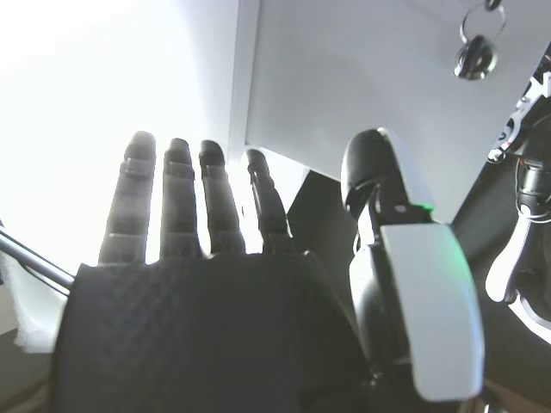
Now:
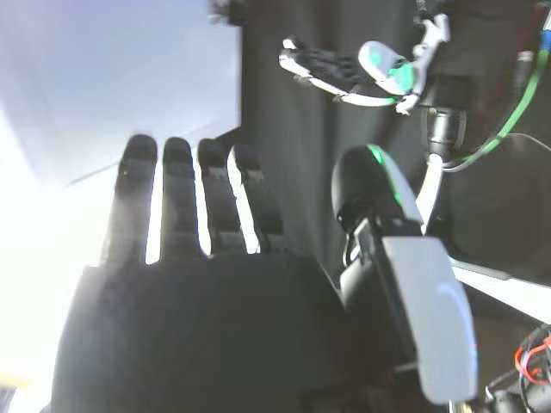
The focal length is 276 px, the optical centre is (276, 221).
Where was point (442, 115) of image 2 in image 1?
[533, 169]
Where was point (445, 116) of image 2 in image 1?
[536, 170]
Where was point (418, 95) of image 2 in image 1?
[510, 143]
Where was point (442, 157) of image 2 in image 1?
[532, 209]
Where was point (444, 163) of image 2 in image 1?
[533, 216]
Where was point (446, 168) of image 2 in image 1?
[535, 220]
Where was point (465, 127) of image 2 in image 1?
out of view
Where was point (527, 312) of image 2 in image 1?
out of view
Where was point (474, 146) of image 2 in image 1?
out of view
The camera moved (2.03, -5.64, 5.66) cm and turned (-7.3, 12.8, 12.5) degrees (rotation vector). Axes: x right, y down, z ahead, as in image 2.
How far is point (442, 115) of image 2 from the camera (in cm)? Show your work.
Same point in image 1: (533, 169)
Lens distortion: too large to triangulate
Depth ≈ 44.7 cm
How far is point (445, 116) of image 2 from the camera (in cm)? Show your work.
Same point in image 1: (536, 170)
Lens distortion: too large to triangulate
Depth ≈ 44.6 cm
